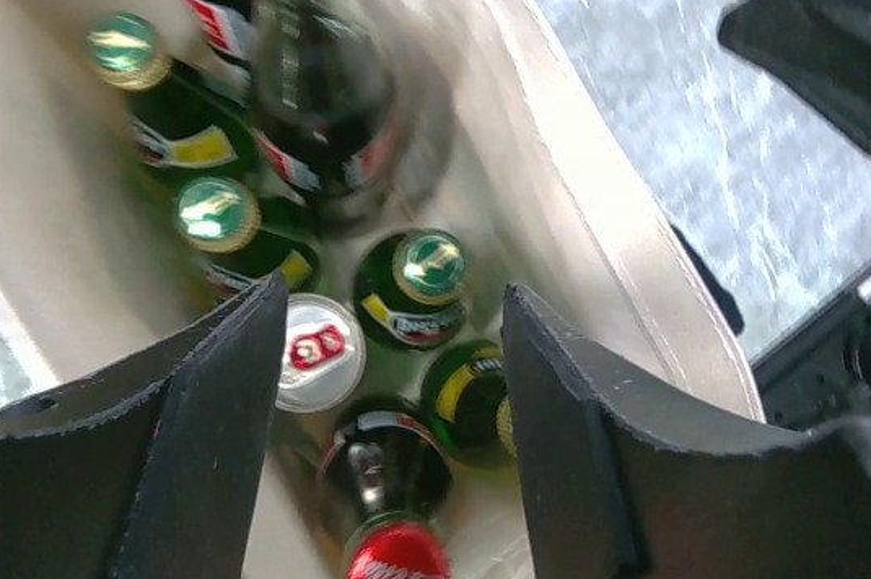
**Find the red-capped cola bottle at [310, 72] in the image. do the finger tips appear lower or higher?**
lower

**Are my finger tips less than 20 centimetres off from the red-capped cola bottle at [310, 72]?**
yes

